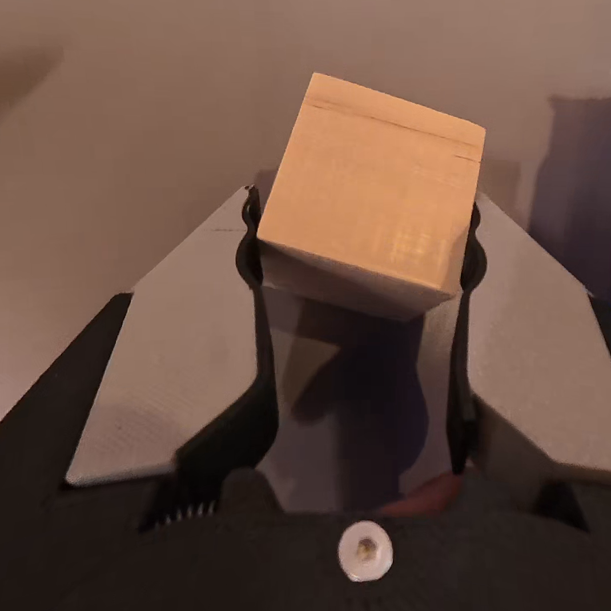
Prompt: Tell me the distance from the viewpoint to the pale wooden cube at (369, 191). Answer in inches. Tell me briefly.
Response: 4.4 in from the camera.

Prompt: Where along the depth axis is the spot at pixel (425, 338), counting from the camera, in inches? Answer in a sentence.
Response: It's about 6.4 in away.

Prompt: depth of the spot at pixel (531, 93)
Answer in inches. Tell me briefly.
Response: Around 6.9 in.

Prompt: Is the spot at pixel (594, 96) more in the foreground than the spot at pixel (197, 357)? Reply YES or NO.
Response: NO

